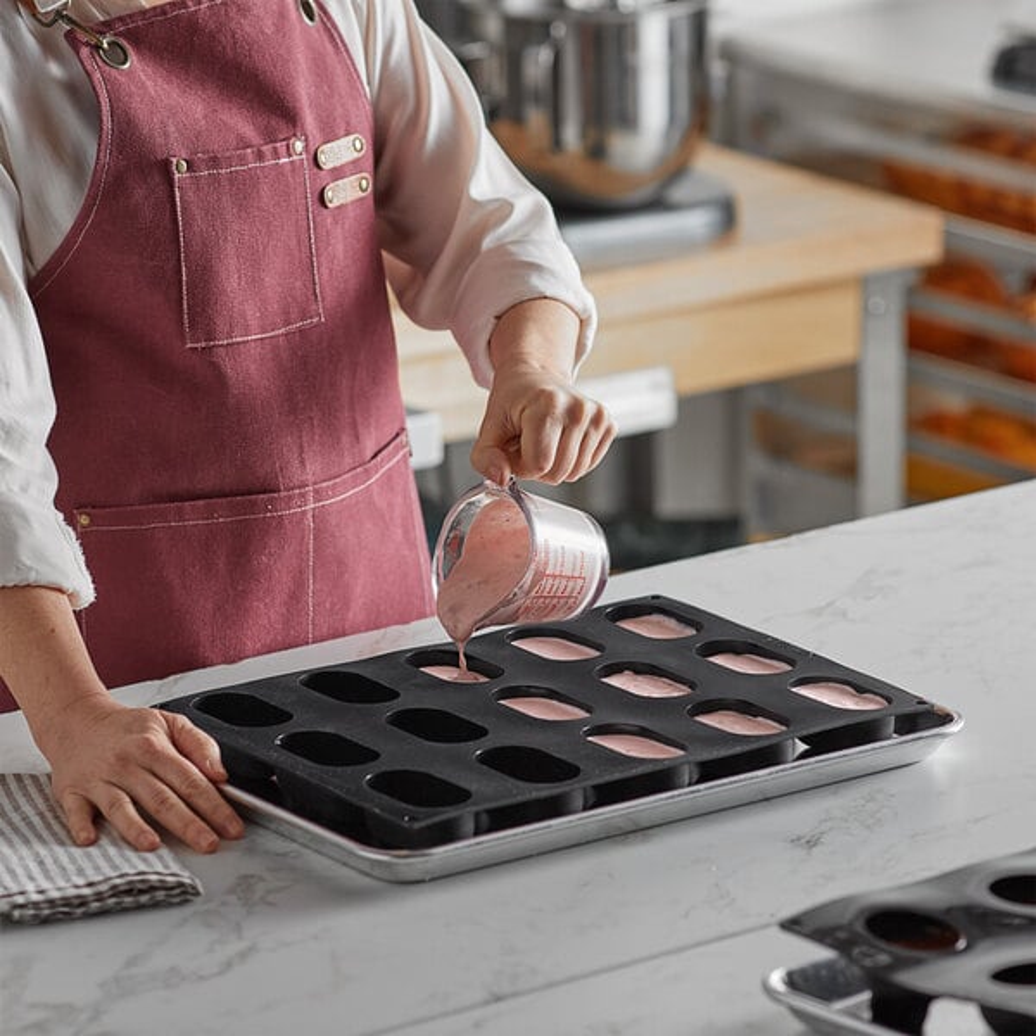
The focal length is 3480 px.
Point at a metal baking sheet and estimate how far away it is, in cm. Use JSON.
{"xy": [603, 815], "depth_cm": 234.5}
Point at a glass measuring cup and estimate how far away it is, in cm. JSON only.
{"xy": [515, 560], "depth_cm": 252.6}
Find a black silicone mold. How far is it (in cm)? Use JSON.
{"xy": [513, 755], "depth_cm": 241.4}
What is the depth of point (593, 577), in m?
2.560
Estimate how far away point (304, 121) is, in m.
2.897
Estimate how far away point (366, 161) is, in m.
2.964
